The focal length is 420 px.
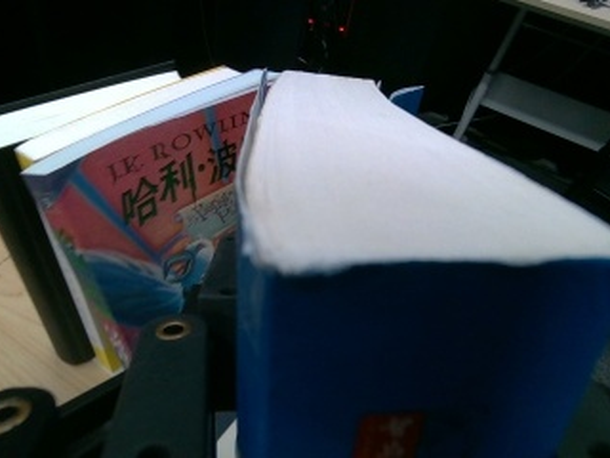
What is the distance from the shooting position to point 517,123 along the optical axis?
6.373 ft

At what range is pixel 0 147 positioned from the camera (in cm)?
19.9

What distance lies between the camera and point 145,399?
61mm

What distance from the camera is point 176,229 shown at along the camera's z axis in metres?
0.240

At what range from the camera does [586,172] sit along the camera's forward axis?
1.222 metres

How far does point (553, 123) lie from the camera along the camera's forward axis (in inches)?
66.15

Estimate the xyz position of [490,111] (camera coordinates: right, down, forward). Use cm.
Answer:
(85.5, -54.1, 194.7)

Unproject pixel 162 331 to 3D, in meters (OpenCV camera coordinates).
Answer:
(-0.027, 0.019, 0.077)

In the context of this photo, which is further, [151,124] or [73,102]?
[73,102]

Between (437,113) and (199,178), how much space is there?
76.51 inches

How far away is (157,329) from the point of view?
3.02 inches

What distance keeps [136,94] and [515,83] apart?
1.789 metres

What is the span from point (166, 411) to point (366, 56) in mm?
1969

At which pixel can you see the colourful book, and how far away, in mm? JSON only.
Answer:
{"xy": [159, 220], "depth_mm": 227}

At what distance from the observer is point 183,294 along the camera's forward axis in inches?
10.11

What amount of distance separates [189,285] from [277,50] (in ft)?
4.890

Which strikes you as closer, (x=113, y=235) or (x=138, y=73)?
(x=113, y=235)
